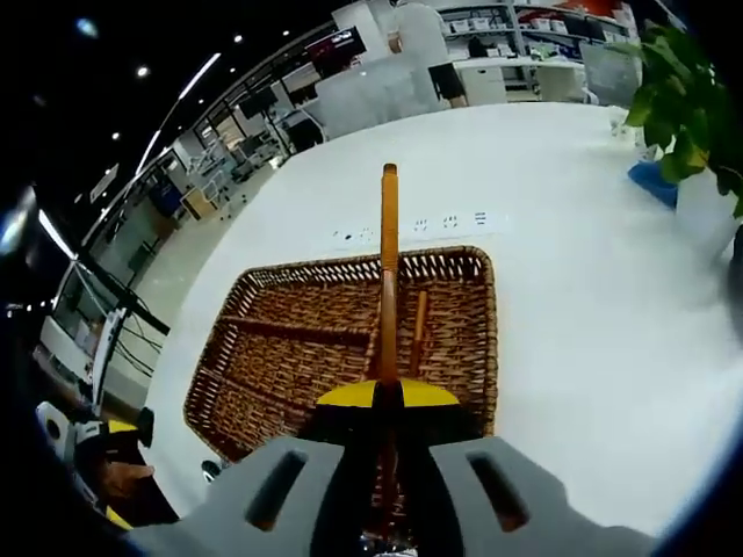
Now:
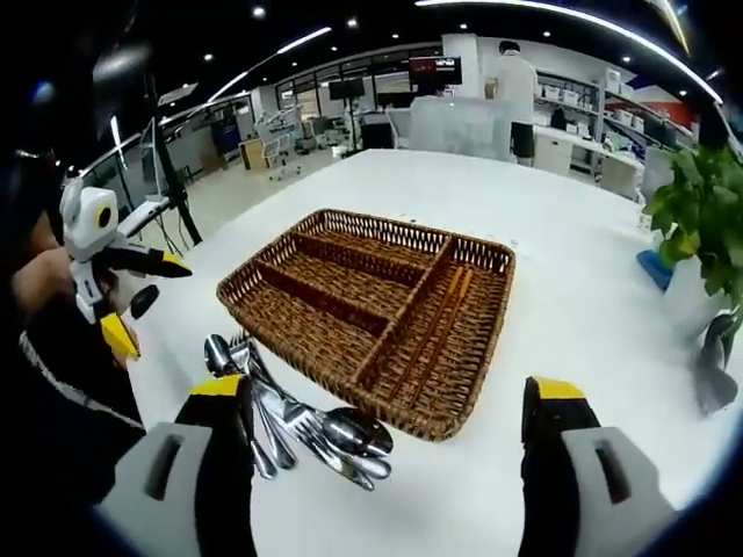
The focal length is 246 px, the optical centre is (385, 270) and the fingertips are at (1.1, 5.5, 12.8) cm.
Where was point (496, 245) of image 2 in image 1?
[457, 249]
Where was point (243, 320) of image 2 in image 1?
[220, 439]
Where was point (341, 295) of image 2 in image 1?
[294, 385]
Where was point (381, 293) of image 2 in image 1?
[335, 367]
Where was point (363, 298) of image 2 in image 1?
[318, 382]
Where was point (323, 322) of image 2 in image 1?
[288, 423]
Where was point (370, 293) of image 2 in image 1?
[323, 370]
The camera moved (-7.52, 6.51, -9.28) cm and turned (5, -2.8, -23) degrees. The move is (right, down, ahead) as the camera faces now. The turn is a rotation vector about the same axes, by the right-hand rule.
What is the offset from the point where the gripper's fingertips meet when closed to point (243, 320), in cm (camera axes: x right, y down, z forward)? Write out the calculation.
In image 1: (220, 439)
Lens distortion: too large to triangulate
Depth ≈ 26.8 cm
Right of the camera ≈ -17.9 cm
Down from the camera ≈ 6.3 cm
Offset = (right, down, depth) − fingertips = (-17.9, 6.3, 26.8) − (1.1, 5.5, 12.8) = (-19.0, 0.8, 14.0) cm
Between the fingers? no
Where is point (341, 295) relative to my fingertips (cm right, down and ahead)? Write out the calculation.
In image 1: (294, 385)
Lens distortion: too large to triangulate
Depth ≈ 33.0 cm
Right of the camera = (x − centre x) × depth ÷ focal length = (341 − 385) × 33.0 ÷ 246 = -5.9 cm
Down from the camera = (y − centre y) × depth ÷ focal length = (295 − 270) × 33.0 ÷ 246 = 3.4 cm
Offset = (right, down, depth) − fingertips = (-5.9, 3.4, 33.0) − (1.1, 5.5, 12.8) = (-7.0, -2.1, 20.2) cm
Between the fingers? no
